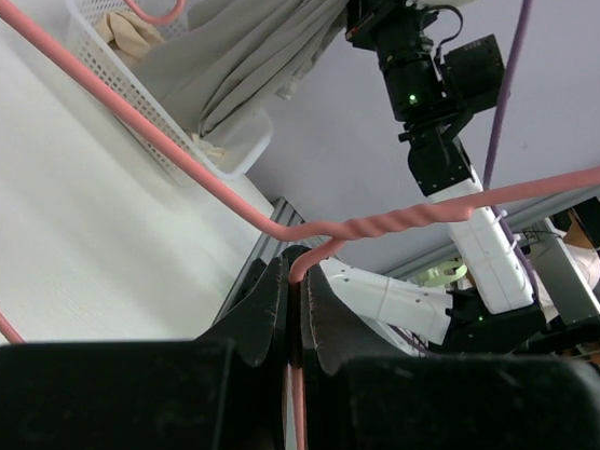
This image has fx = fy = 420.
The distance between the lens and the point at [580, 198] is 78.9cm.
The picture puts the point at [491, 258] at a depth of 49.9cm.
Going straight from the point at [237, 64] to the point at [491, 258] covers 42.4cm.
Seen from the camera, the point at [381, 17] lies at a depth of 46.4cm.
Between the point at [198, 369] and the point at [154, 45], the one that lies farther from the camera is the point at [154, 45].
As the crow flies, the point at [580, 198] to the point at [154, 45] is 81.4cm.
